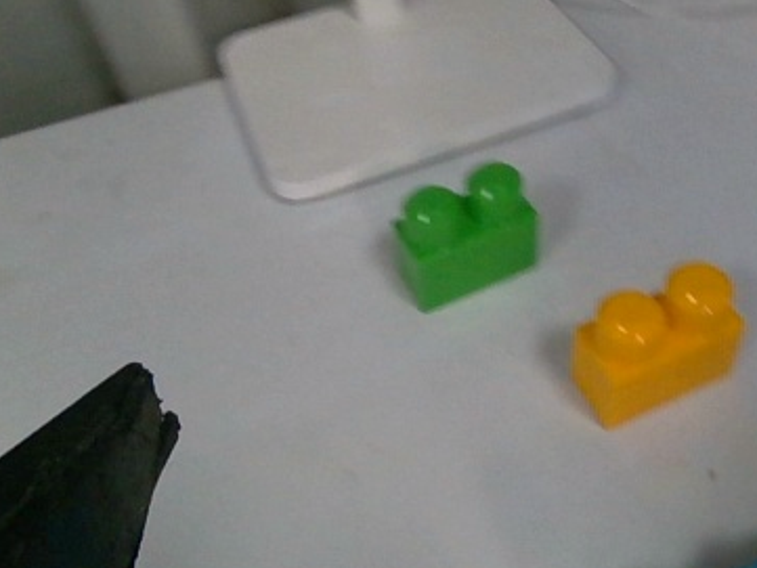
Against the block located at (x=649, y=346), is the green brick located at (x=462, y=242) positioned right or left in this shot?
Answer:
Left.
if the fingers only open to 40 mm, is the block located at (x=649, y=346) narrow enough for them? Reply YES or NO.
Answer:
NO.
Moving the green brick located at (x=462, y=242) toward the block located at (x=649, y=346): up or down, as seen in the picture?
Answer:
Down.
